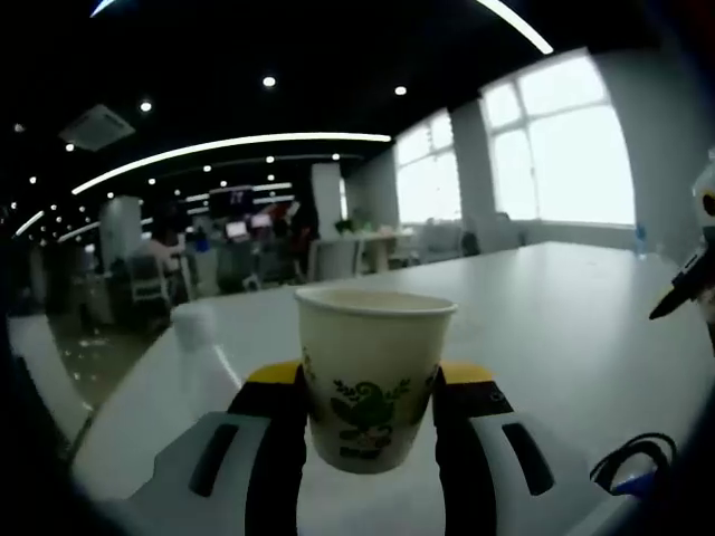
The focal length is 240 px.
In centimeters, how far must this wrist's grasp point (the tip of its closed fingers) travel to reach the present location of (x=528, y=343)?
34.7

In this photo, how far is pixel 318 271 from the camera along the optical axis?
1415 mm

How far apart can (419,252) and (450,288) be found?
6.266 feet

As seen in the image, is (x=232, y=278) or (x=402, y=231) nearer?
(x=232, y=278)

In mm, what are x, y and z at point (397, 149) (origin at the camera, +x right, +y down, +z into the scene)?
(590, -2195, 4226)

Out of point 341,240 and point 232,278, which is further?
point 232,278

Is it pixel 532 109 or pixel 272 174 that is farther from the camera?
pixel 272 174

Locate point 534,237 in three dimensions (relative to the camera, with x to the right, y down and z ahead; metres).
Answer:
(1.741, -0.257, 2.009)

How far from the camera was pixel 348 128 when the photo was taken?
3999 mm

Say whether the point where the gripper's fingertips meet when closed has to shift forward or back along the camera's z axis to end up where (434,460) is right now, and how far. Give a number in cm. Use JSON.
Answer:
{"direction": "forward", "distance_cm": 2.8}

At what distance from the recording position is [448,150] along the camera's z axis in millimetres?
3041

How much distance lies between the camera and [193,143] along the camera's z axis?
3.033 m

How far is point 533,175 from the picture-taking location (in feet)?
6.254

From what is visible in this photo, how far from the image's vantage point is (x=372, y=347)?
0.071 m

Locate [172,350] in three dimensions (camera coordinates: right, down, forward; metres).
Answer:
(-0.408, 0.185, 0.347)

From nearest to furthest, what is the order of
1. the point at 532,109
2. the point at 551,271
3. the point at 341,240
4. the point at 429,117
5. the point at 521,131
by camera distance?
the point at 551,271
the point at 341,240
the point at 532,109
the point at 521,131
the point at 429,117

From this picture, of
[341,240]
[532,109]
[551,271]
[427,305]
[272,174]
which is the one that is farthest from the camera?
[272,174]

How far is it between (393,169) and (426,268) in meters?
3.932

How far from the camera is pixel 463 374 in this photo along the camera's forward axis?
8.7cm

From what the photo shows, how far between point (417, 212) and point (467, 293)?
3.555 meters

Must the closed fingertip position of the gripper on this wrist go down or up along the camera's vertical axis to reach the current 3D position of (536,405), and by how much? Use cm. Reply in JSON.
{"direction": "down", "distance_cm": 11.5}

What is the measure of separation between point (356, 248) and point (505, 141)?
214.6 cm

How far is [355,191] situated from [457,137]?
10.189ft

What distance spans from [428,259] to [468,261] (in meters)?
1.364

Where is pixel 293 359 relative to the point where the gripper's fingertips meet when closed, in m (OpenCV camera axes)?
(-0.120, 0.111, 0.235)

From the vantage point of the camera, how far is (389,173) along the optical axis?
4.623 m

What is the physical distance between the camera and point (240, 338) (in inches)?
16.87
